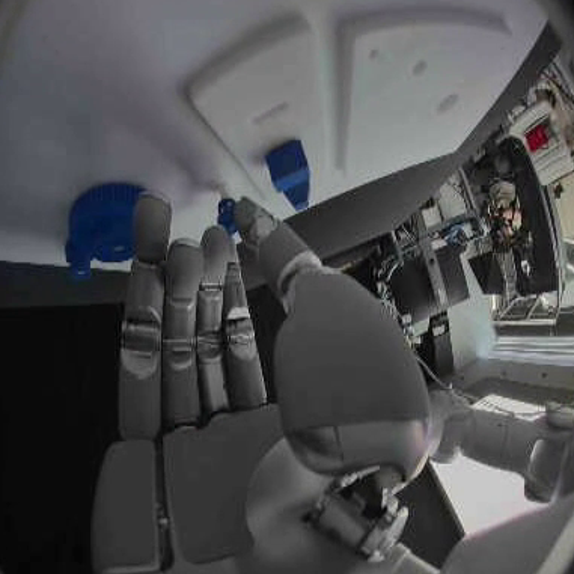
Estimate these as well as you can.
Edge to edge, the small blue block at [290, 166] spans 21 mm.
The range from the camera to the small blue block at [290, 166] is 100 mm.
